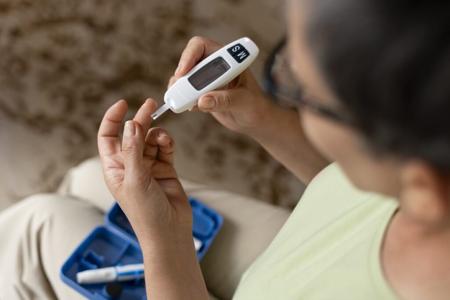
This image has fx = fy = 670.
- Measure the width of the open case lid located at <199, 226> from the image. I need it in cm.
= 8.9
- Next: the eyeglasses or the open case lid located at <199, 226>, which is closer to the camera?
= eyeglasses
